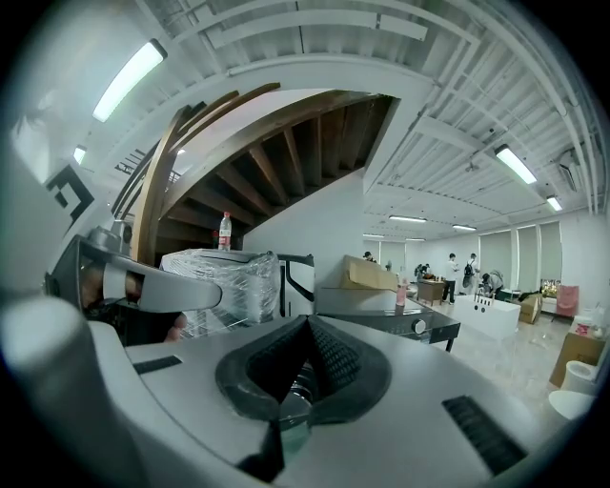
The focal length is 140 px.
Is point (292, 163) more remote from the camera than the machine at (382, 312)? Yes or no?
Yes

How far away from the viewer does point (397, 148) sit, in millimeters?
I'd say 1313 mm.

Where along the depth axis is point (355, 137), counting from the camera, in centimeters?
The depth is 131.7 cm.

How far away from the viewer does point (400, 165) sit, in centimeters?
About 192.9 cm.

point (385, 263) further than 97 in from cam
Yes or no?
Yes

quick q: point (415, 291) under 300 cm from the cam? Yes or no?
No

